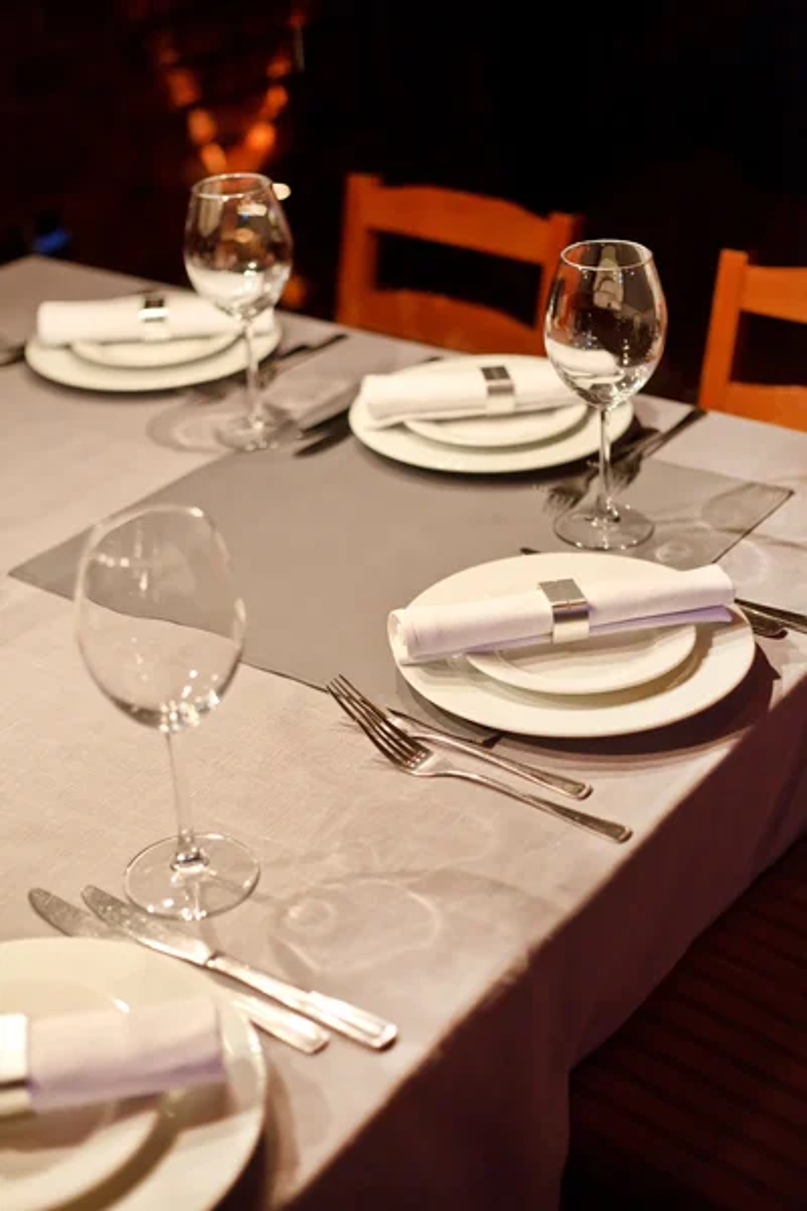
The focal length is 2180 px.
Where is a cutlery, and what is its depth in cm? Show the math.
Pixel: (239, 971)
Endpoints: (85, 899), (392, 1040)
Apparent span = √((392 - 85)² + (1040 - 899)²) = 338 px
True span ≈ 19.0 cm
Depth = focal length × true span / apparent span = 2180 × 19.0 / 338 = 122.5 cm
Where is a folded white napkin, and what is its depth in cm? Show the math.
Pixel: (537, 612)
Endpoints: (392, 636), (731, 592)
Apparent span = √((731 - 392)² + (636 - 592)²) = 342 px
True span ≈ 22.5 cm
Depth = focal length × true span / apparent span = 2180 × 22.5 / 342 = 143.4 cm
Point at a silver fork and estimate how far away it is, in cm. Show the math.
Pixel: (438, 765)
Endpoints: (329, 693), (628, 838)
Apparent span = √((628 - 329)² + (838 - 693)²) = 332 px
True span ≈ 21.2 cm
Depth = focal length × true span / apparent span = 2180 × 21.2 / 332 = 139.2 cm
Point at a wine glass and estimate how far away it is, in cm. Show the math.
Pixel: (168, 675)
Endpoints: (144, 509), (196, 917)
Apparent span = √((196 - 144)² + (917 - 509)²) = 411 px
True span ≈ 23.3 cm
Depth = focal length × true span / apparent span = 2180 × 23.3 / 411 = 123.6 cm
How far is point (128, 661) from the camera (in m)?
1.24
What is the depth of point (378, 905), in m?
1.28
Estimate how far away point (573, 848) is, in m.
1.31
